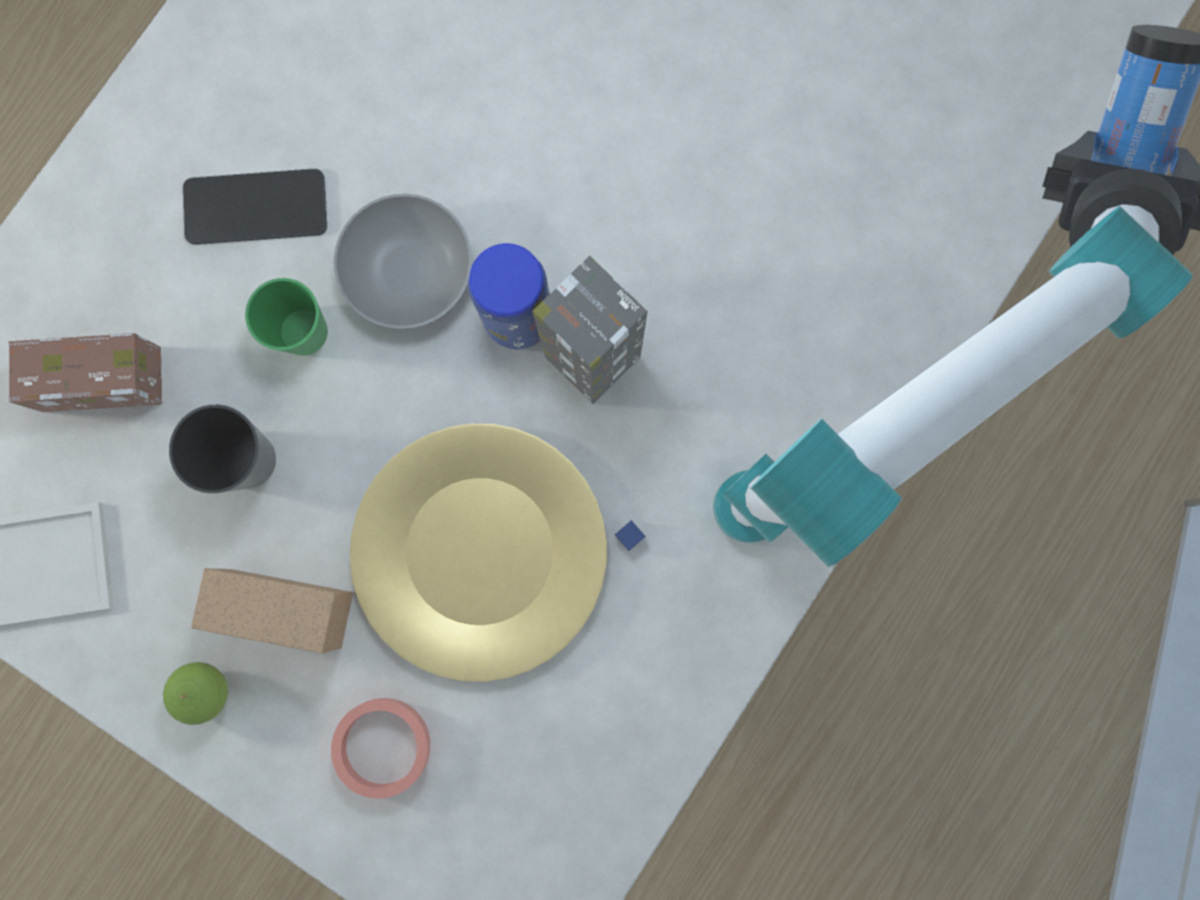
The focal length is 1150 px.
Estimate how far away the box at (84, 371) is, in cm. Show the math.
Physical span ≈ 7.2 cm
Opposite edges: (82, 336), (87, 408)
Span in the image = √((87 − 82)² + (408 − 336)²) = 72 px
Distance from the camera = focal length × physical span ÷ span in the image = 1150 × 7.2 ÷ 72 = 115.0 cm
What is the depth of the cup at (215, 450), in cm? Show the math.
Physical span ≈ 9.5 cm
Opposite edges: (183, 418), (252, 487)
Span in the image = √((252 − 183)² + (487 − 418)²) = 98 px
Distance from the camera = focal length × physical span ÷ span in the image = 1150 × 9.5 ÷ 98 = 111.5 cm
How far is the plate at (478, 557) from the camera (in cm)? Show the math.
Physical span ≈ 26.2 cm
Opposite edges: (478, 424), (478, 680)
Span in the image = 680 − 424 = 256 px
Distance from the camera = focal length × physical span ÷ span in the image = 1150 × 26.2 ÷ 256 = 117.7 cm
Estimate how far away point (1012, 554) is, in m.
2.071
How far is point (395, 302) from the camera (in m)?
1.217
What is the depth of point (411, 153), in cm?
124.1
